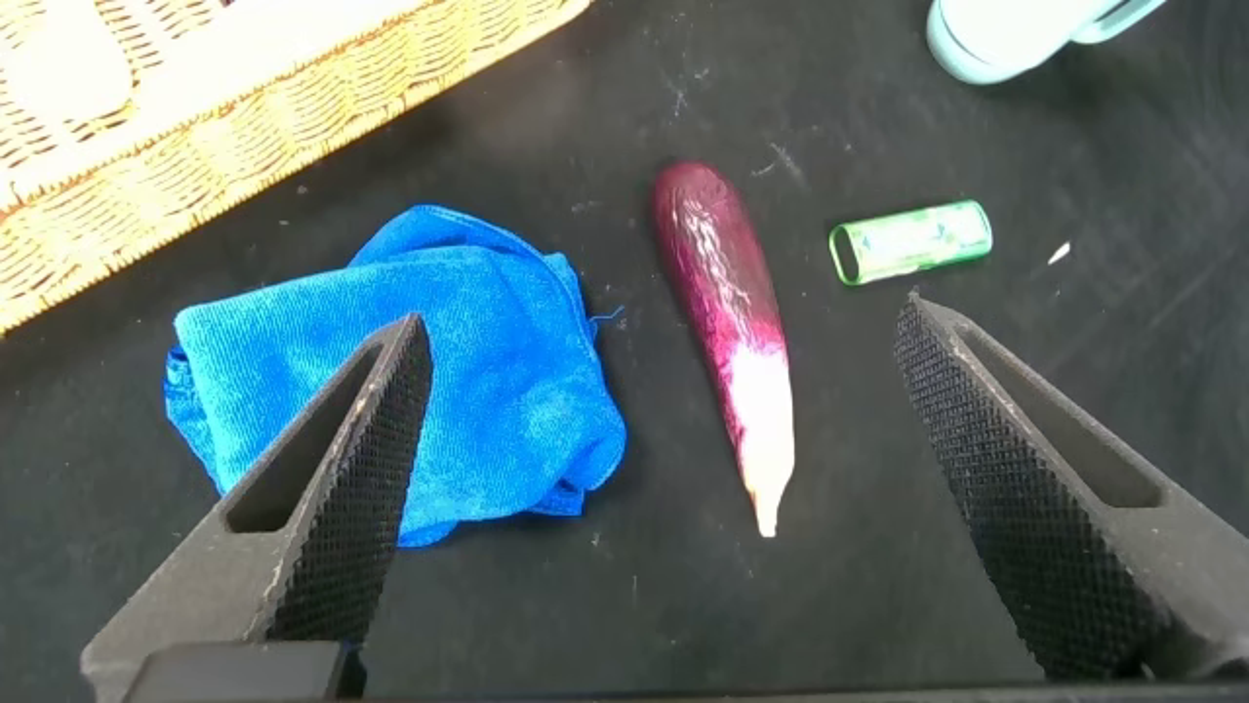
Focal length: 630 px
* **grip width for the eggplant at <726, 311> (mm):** 35
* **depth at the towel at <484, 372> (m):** 0.243
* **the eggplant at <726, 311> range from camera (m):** 0.274
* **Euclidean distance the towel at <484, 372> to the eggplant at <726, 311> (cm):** 10.6
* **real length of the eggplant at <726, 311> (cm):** 14.9
